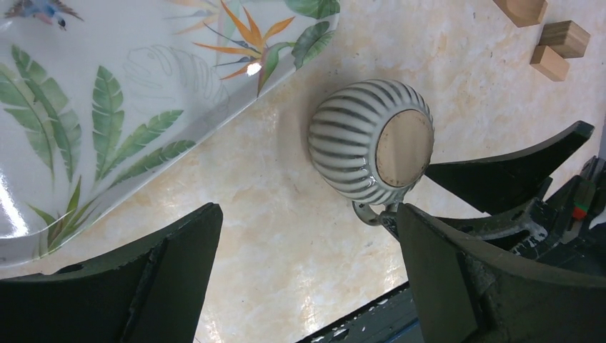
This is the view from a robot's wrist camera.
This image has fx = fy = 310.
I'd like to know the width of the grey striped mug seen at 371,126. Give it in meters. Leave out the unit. 0.096
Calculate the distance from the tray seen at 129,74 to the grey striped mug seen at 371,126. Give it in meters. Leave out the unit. 0.163
